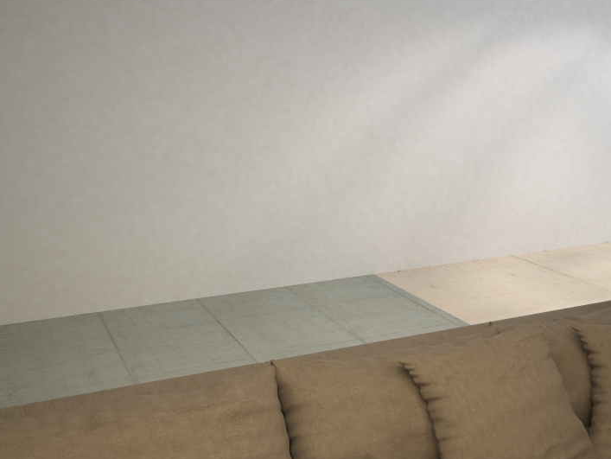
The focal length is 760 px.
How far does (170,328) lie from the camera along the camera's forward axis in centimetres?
426

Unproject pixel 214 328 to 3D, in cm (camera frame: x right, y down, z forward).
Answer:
(-49, 54, 423)

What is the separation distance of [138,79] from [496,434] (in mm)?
3150

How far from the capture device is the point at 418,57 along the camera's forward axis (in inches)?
199

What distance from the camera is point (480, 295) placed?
475 cm

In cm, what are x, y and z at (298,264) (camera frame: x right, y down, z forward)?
(-4, 23, 500)

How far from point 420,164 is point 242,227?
133cm

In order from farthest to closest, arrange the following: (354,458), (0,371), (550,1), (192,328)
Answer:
(550,1), (192,328), (0,371), (354,458)

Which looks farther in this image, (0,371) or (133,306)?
(133,306)

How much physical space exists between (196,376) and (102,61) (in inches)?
107

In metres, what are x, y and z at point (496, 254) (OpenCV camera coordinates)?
(1.40, 0.18, 5.62)

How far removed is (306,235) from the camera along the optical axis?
4.98 meters

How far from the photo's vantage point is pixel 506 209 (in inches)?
220

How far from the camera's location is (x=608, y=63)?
18.7ft

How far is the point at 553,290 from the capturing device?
4.83 metres

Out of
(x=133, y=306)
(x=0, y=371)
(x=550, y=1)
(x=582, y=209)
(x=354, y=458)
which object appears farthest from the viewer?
(x=582, y=209)

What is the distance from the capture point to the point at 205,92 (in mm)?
4532

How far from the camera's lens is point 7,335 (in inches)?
164

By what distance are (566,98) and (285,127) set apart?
2.25m

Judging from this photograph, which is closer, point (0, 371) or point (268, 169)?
point (0, 371)

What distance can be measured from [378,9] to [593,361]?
10.7 ft

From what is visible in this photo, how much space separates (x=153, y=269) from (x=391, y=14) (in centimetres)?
223

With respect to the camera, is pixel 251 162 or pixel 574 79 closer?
pixel 251 162
